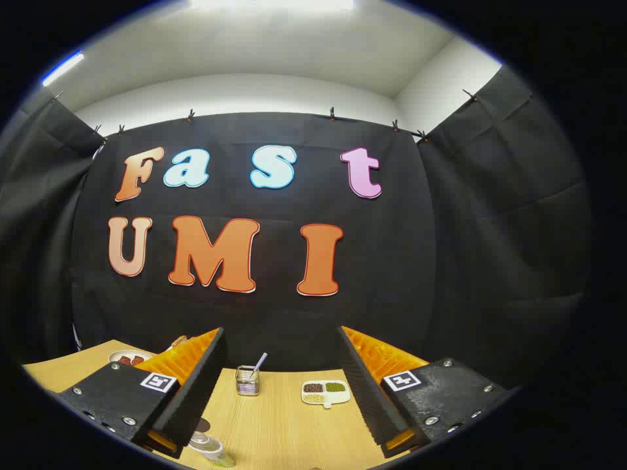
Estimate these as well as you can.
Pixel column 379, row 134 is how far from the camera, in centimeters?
102.5 cm
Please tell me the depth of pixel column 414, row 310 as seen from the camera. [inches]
31.6 in
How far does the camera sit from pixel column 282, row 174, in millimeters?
852 mm
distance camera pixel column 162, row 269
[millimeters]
696 mm
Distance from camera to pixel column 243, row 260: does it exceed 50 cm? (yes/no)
Yes
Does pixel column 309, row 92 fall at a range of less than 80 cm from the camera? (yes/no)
No
